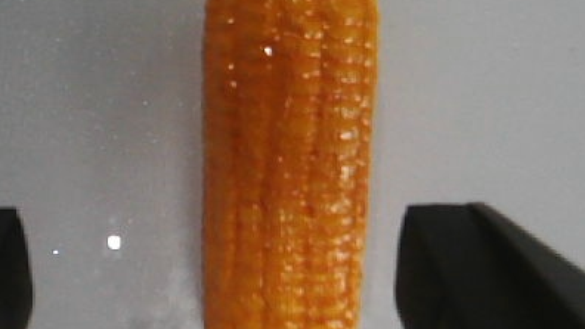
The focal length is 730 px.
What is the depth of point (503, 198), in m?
0.211
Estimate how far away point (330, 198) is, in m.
0.167
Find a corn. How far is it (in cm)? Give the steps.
Pixel: (291, 11)
Endpoints: (204, 179), (368, 179)
Apparent span = 368 - 204 = 164 px
Physical span ≈ 3.9 cm
Depth = focal length × physical span / apparent span = 730 × 3.9 / 164 = 17.4 cm
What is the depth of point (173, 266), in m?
0.205
